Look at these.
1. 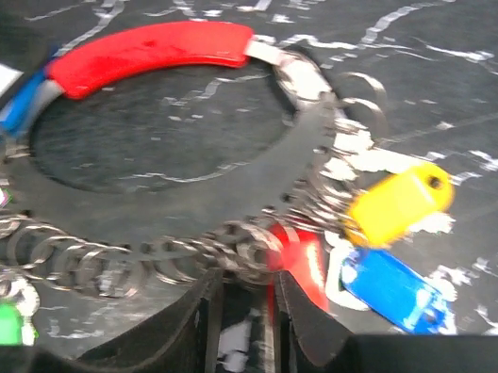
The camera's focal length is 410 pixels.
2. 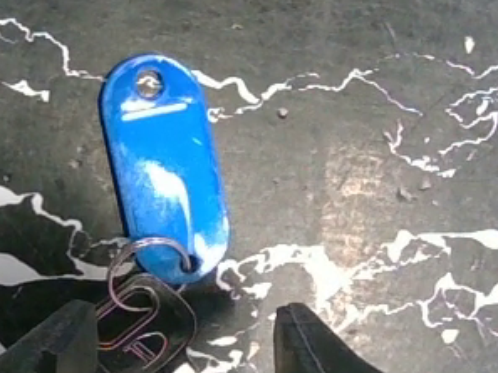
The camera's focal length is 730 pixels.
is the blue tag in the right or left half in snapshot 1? Right
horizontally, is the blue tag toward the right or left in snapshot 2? Left
